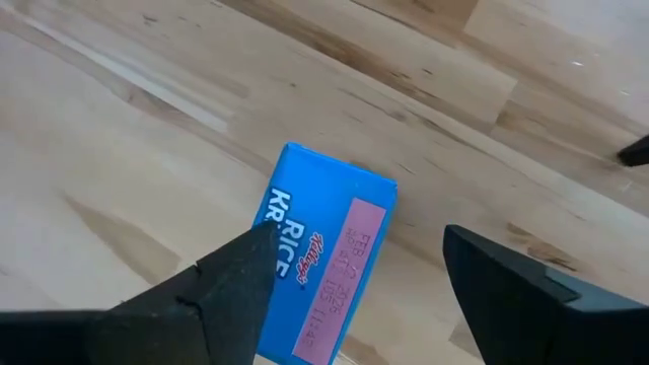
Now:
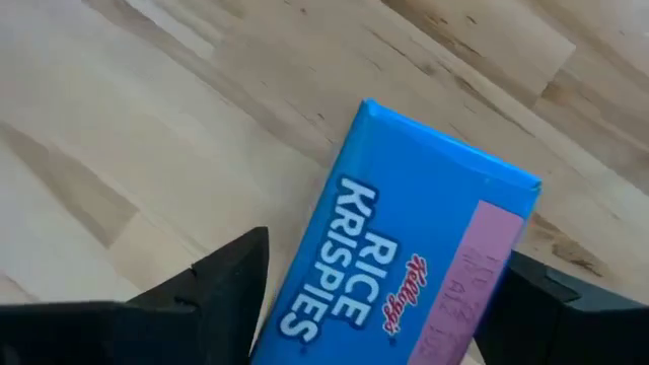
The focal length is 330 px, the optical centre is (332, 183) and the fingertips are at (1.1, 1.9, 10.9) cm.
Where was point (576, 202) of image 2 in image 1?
[542, 208]
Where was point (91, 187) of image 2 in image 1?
[148, 246]
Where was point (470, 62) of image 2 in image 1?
[431, 105]
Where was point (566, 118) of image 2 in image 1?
[520, 139]
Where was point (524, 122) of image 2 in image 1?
[485, 147]
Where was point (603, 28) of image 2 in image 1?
[537, 63]
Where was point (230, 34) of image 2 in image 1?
[239, 111]
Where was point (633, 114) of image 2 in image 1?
[576, 128]
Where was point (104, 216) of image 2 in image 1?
[157, 267]
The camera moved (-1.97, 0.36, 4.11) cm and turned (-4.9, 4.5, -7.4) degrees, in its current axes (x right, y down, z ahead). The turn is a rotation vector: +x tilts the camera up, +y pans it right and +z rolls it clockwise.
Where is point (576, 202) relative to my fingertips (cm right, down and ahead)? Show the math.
Match in image 1: (542, 208)
Lens distortion: small
Without the rotation = (542, 208) rotated by (4.9, -4.5, 7.4) degrees = (503, 203)
Parallax in x = 503 − 576 = -73 px
Pixels from centre = 503 − 332 = 171 px
Depth = (focal length × move right − pixels from centre × move ahead) ÷ parallax = (330 × (-1.97) − 171 × 4.11) ÷ (-73) = (-650.1 − 702.81) ÷ (-73) = -1352.91 ÷ (-73) = 18.5 cm
Right of the camera ≈ 13.9 cm
Down from the camera ≈ 1.1 cm
Offset = (right, down, depth) − fingertips = (13.9, 1.1, 18.5) − (1.1, 1.9, 10.9) = (12.8, -0.8, 7.6) cm
Between the fingers? no
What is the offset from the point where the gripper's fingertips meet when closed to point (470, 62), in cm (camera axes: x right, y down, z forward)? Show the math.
Match in image 1: (431, 105)
Lens distortion: small
Without the rotation = (431, 105) rotated by (4.9, -4.5, 7.4) degrees = (416, 89)
Parallax in x = 416 − 470 = -54 px
Pixels from centre = 416 − 332 = 84 px
Depth = (focal length × move right − pixels from centre × move ahead) ÷ parallax = (330 × (-1.97) − 84 × 4.11) ÷ (-54) = (-650.1 − 345.24) ÷ (-54) = -995.34 ÷ (-54) = 18.4 cm
Right of the camera = (x − centre x) × depth ÷ focal length = (470 − 332) × 18.4 ÷ 330 = 7.7 cm
Down from the camera = (y − centre y) × depth ÷ focal length = (62 − 183) × 18.4 ÷ 330 = -6.7 cm
Offset = (right, down, depth) − fingertips = (7.7, -6.7, 18.4) − (1.1, 1.9, 10.9) = (6.6, -8.6, 7.5) cm
Between the fingers? no
